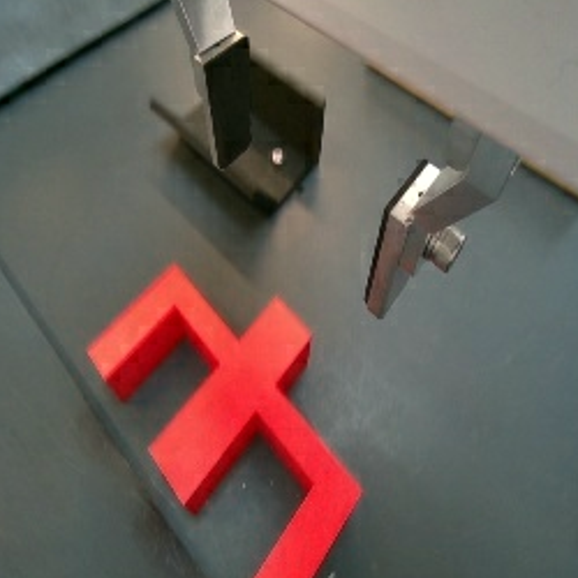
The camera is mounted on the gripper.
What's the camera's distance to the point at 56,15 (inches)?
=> approx. 14.2 inches
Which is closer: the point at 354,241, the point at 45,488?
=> the point at 45,488
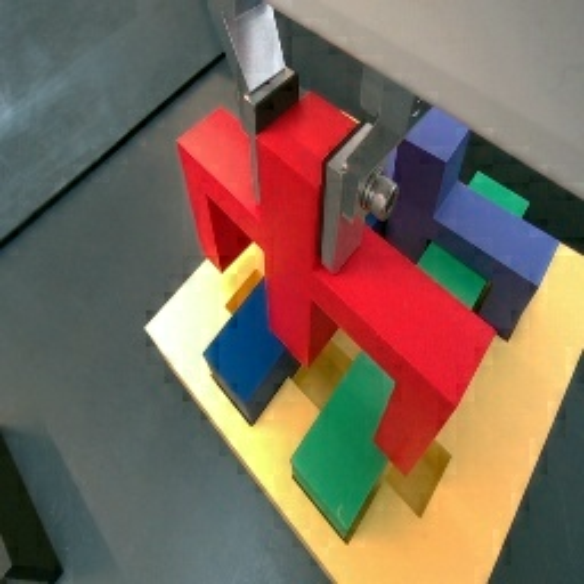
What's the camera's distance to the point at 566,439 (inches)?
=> approx. 9.7 inches
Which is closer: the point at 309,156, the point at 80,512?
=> the point at 309,156
